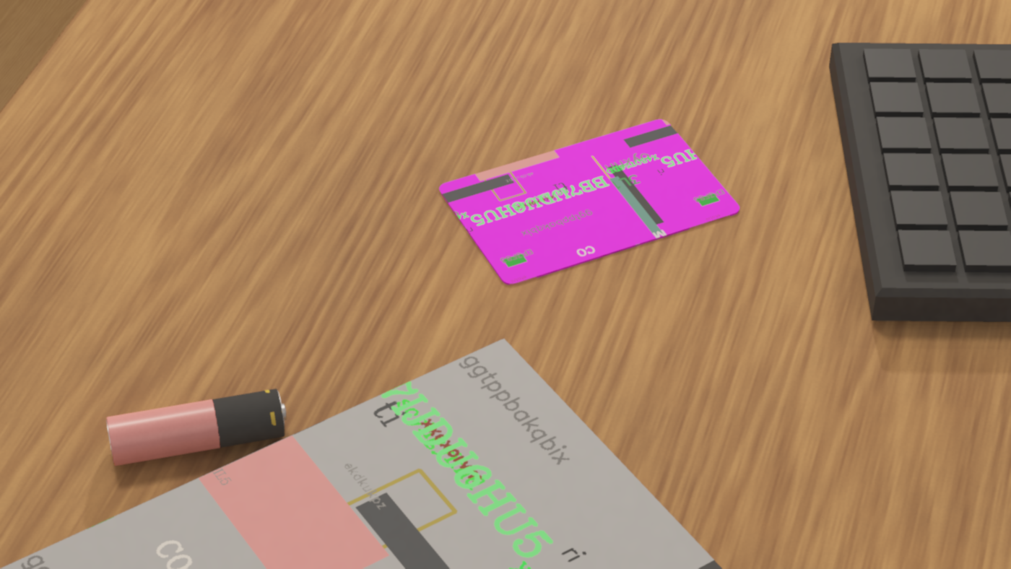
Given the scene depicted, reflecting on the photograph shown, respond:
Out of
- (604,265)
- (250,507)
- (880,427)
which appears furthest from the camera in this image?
(604,265)

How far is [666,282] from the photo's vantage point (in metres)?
0.698

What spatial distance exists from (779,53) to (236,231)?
0.687 ft

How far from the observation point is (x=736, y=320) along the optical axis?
2.247ft

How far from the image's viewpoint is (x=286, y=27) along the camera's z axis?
0.796 meters

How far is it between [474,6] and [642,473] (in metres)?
0.236

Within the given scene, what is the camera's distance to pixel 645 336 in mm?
679

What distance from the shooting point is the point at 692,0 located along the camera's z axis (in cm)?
81.0

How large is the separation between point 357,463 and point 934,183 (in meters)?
0.224

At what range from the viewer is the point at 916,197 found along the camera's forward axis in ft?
2.306

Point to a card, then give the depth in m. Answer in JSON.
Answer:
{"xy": [587, 201], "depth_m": 0.725}

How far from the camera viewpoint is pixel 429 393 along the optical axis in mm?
620

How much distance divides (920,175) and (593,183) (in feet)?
0.350

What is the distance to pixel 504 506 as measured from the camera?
0.589m

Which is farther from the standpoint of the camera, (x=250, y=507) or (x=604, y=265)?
(x=604, y=265)

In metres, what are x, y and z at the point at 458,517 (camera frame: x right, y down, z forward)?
(-0.012, 0.062, 0.586)

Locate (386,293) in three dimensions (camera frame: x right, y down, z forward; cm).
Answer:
(-3.7, 0.3, 69.3)

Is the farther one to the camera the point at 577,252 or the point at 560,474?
the point at 577,252
